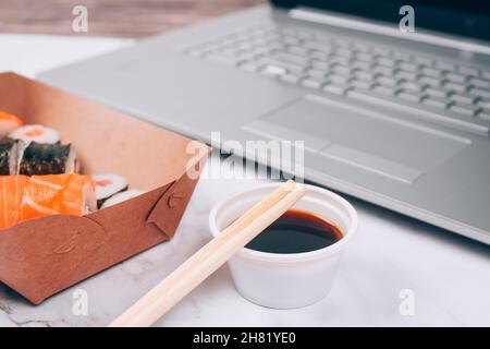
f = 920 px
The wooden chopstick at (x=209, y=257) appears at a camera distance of 0.378 m.
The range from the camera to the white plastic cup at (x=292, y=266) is 0.391 m.
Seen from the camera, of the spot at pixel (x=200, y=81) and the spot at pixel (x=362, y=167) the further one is the spot at pixel (x=200, y=81).
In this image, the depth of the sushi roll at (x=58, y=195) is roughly 0.432 m.
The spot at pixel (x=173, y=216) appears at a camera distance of 0.436 m.
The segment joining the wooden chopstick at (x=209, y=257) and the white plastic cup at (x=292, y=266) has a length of 0.038 m.
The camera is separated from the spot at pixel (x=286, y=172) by 0.473 m.
